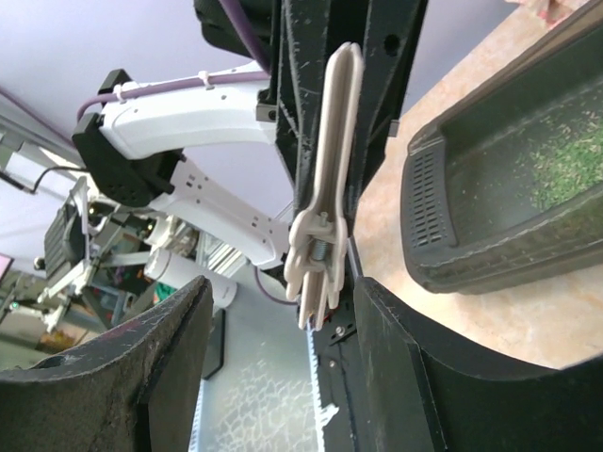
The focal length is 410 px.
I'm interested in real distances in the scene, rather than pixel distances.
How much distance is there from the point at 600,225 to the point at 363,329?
0.302 meters

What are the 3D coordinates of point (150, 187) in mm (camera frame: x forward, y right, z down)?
(463, -173, -44)

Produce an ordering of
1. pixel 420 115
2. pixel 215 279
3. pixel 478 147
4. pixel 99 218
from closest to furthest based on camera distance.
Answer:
pixel 478 147 < pixel 420 115 < pixel 99 218 < pixel 215 279

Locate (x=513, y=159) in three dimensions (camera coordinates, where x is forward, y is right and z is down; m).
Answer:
(0.522, 0.272, -0.085)

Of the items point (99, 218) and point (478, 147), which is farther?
point (99, 218)

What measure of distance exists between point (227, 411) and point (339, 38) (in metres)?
0.759

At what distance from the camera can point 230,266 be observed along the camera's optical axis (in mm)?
1075

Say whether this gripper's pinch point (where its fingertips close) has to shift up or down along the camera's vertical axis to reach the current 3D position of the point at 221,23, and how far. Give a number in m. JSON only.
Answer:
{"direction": "up", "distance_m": 0.160}

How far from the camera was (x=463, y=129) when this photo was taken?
55.6cm

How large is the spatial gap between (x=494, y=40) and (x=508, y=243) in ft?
1.465

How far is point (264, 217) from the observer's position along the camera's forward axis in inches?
23.01

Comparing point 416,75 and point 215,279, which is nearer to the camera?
point 416,75

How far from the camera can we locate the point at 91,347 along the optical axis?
0.272ft

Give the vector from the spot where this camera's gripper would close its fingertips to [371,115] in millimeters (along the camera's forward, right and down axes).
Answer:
(17, 34, -66)

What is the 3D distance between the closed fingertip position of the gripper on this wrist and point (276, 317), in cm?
66.3

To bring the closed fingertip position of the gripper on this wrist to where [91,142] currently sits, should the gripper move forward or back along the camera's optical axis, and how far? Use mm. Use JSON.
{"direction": "forward", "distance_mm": 254}

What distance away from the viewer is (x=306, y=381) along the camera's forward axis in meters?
0.638

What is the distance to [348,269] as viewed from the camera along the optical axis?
683 millimetres

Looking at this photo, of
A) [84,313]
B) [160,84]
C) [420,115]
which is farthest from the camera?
[84,313]

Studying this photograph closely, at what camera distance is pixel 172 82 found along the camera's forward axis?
375 millimetres

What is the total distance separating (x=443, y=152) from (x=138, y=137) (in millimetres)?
373

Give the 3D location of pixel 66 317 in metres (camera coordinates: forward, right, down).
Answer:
(3.712, -2.178, 0.851)

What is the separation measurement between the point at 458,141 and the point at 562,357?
30.6 cm

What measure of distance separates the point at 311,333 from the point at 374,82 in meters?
0.568

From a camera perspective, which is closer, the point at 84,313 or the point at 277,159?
the point at 277,159

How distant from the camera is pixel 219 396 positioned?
0.827 meters

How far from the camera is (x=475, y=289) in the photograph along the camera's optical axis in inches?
17.60
